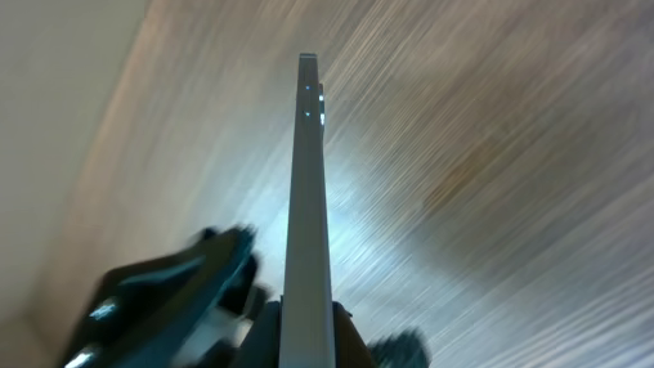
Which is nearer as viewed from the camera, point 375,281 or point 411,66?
point 411,66

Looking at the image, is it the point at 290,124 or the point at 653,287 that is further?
the point at 290,124

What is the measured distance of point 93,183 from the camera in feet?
1.965

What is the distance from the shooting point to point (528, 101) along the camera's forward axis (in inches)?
12.34

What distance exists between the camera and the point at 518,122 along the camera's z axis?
1.048 feet

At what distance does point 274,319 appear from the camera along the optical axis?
81mm

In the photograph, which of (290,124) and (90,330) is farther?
(290,124)

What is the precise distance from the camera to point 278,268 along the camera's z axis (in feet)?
1.510

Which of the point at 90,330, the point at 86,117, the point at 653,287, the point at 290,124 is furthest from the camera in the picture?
the point at 86,117

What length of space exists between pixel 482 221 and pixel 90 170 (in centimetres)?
53.7

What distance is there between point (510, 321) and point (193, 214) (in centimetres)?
35.8

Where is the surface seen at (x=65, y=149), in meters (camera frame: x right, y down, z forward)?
(-0.362, -0.047, 0.554)

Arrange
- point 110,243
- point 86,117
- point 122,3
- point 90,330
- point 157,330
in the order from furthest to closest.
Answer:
point 110,243 > point 86,117 > point 122,3 > point 90,330 > point 157,330

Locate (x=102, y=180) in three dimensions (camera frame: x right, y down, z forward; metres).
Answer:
(-0.326, -0.005, 0.587)

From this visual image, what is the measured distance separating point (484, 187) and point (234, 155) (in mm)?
258

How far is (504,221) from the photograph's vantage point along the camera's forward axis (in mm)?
340

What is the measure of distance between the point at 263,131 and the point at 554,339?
0.315m

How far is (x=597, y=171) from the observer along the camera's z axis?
0.303 m

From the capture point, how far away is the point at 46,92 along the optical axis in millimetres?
464

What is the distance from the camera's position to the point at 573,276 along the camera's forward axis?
1.064 ft

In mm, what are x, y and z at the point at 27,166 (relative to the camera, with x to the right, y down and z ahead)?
(-396, -23, 527)

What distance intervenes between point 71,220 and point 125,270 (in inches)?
23.06

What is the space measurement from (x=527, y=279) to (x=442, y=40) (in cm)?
20.1
